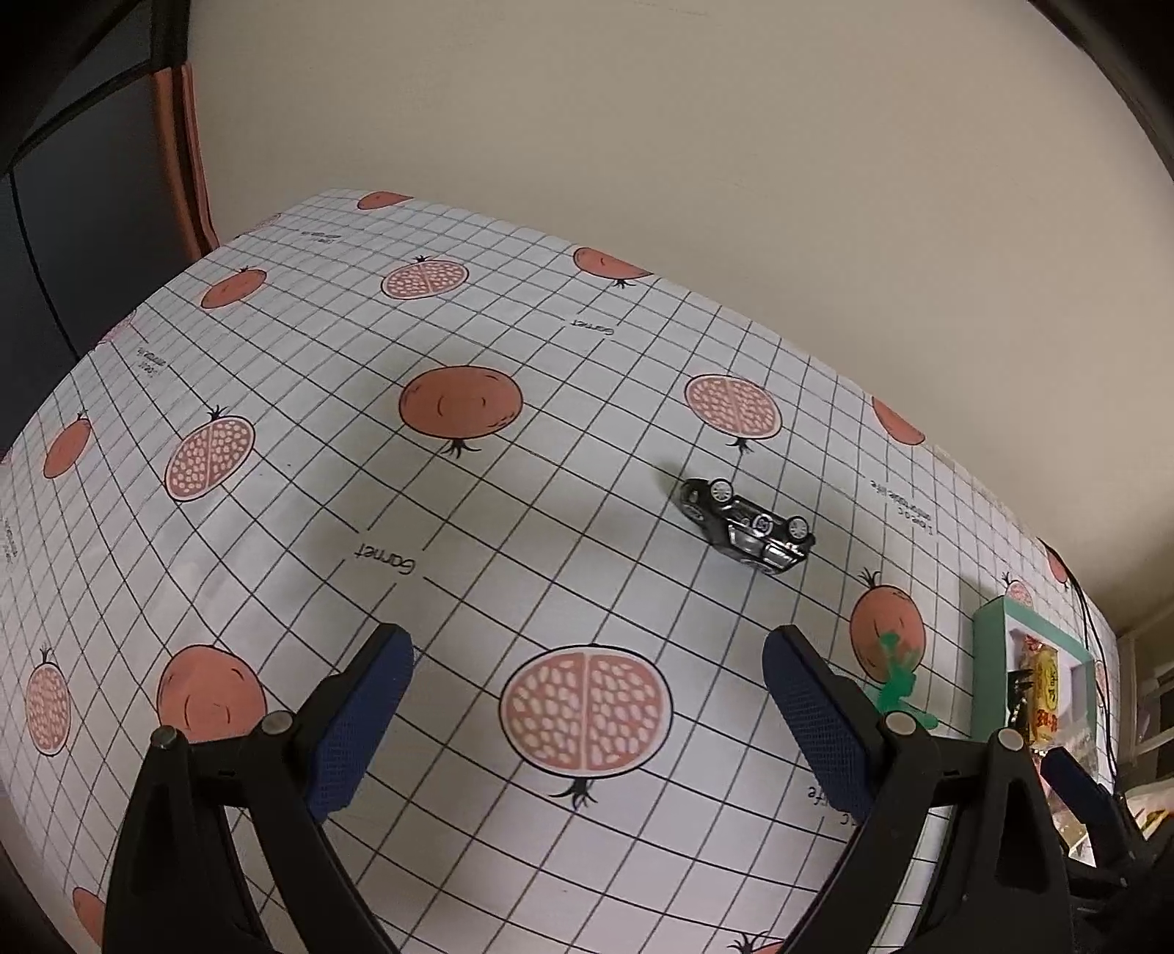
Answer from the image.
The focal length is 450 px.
Would a ruler show the small black toy car at (747, 524) as wider than 6 cm? -> no
Guess how far the small black toy car at (747, 524) is from the lens. -> Roughly 20.3 cm from the viewpoint.
